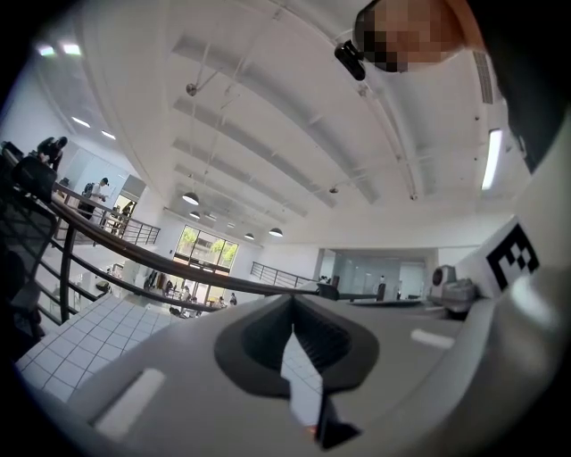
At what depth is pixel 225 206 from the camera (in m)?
5.84

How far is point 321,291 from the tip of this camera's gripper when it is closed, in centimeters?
103.3

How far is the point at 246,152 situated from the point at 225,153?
72.1 cm

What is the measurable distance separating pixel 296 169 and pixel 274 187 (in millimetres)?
1292

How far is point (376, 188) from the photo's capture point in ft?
9.97

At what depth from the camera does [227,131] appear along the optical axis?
2502 millimetres

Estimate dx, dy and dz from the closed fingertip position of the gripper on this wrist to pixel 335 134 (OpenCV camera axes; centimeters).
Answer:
(87.4, -178.3, 201.9)

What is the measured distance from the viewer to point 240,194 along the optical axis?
16.922 ft

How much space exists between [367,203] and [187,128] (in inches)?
218.41

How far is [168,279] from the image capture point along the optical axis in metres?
4.86

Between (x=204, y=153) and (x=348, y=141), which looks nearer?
(x=348, y=141)

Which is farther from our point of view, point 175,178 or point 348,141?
point 175,178

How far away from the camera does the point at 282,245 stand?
5.85 m

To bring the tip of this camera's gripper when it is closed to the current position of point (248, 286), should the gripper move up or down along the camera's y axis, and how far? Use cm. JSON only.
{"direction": "down", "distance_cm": 33.7}

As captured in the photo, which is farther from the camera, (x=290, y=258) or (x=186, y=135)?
(x=290, y=258)

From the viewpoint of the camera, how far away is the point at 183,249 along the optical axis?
17.816 ft

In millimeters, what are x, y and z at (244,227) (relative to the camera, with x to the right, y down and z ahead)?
(-2134, -5, 6553)

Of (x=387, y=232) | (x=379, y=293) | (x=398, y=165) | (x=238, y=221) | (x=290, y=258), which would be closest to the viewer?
(x=398, y=165)

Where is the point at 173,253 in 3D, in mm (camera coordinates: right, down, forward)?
(-5422, 1230, 5216)

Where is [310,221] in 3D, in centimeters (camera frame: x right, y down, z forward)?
(89.1, -21.6, 524.9)

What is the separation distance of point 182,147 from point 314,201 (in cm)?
458.8

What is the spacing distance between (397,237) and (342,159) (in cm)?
260.1

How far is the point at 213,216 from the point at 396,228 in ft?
23.18

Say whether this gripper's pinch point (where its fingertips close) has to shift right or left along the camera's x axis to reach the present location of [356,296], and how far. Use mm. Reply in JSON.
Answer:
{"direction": "right", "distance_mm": 949}

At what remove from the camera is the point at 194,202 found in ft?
10.52

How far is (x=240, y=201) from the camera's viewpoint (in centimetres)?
526.9

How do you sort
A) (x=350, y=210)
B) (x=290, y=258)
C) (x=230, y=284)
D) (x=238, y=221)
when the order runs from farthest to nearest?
(x=238, y=221) → (x=290, y=258) → (x=350, y=210) → (x=230, y=284)
